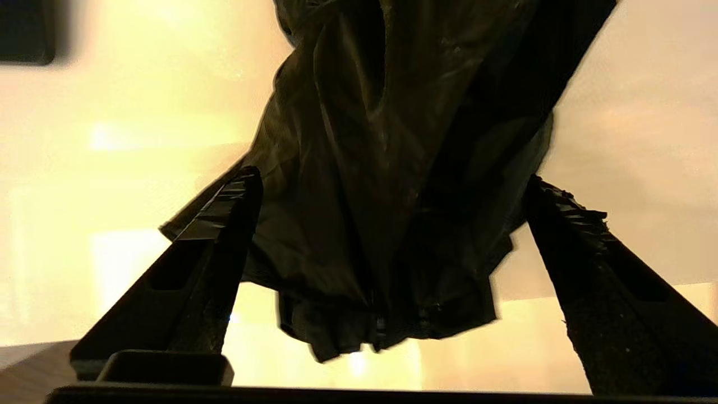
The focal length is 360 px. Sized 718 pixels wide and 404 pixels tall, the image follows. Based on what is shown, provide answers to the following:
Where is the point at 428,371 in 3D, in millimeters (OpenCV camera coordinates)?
(63, 156, 335)

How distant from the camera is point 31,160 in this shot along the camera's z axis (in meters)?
0.201

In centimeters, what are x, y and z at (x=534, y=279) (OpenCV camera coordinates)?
(10.1, 4.4, 20.9)

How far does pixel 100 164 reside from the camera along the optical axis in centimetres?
20.2

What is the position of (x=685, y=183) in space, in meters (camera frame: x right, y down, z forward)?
(0.188, -0.012, 0.206)

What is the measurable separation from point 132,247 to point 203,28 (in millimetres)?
131

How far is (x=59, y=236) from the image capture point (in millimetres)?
201

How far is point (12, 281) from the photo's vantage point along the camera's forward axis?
0.199 meters

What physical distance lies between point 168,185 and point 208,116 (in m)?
0.045

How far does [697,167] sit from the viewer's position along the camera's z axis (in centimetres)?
20.6

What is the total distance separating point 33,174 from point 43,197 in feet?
0.046

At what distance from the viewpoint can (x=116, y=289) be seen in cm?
20.0

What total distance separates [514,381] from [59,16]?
1.439ft

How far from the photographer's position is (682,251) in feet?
0.677

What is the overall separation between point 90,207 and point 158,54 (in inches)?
3.75

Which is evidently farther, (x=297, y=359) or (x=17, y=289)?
(x=297, y=359)

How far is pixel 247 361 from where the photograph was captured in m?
0.330

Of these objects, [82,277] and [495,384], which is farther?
[495,384]

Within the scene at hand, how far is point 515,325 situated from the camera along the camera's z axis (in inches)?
13.23

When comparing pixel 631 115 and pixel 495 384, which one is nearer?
pixel 631 115

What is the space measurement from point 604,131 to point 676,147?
0.142 feet
